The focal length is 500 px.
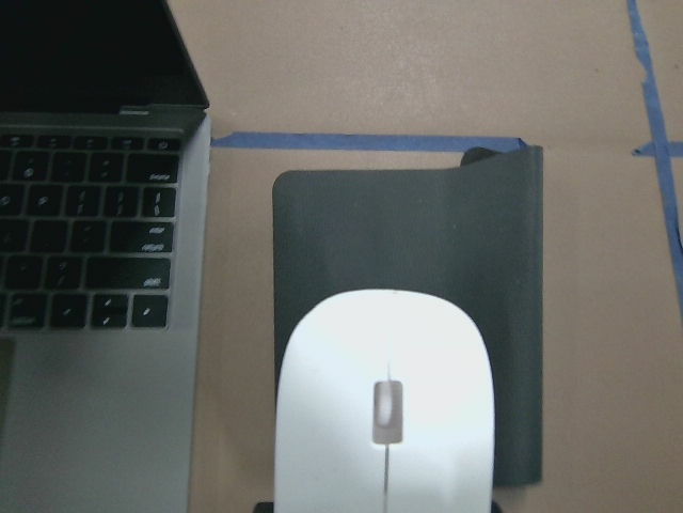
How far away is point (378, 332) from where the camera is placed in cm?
12.8

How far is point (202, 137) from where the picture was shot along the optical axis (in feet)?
0.882

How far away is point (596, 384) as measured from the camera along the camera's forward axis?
26.3 cm

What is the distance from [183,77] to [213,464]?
18.6 cm

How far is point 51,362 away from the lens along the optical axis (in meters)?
0.237

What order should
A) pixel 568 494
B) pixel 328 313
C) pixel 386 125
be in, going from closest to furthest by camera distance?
pixel 328 313 < pixel 568 494 < pixel 386 125

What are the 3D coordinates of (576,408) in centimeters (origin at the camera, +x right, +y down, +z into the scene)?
(12.2, 7.8, 25.8)

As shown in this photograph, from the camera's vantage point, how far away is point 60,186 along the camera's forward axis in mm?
256

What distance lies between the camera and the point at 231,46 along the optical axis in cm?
29.2

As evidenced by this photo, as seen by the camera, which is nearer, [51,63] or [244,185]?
[51,63]

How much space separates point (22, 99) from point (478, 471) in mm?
272

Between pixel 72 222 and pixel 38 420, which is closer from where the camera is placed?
pixel 38 420

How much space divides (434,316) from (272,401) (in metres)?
0.143

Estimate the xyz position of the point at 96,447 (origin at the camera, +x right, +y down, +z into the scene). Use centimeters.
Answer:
(-11.4, 8.7, 23.1)

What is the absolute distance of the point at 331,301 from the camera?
13.0 centimetres

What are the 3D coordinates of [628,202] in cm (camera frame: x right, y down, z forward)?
(16.7, -3.3, 28.9)

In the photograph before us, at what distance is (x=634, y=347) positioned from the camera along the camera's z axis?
0.882 ft

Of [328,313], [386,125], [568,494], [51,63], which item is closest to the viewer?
[328,313]

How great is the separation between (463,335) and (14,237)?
0.231 m

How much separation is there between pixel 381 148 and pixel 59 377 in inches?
8.03

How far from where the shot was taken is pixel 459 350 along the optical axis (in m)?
0.127

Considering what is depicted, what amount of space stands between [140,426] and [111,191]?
0.119 m

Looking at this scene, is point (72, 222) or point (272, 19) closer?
point (72, 222)
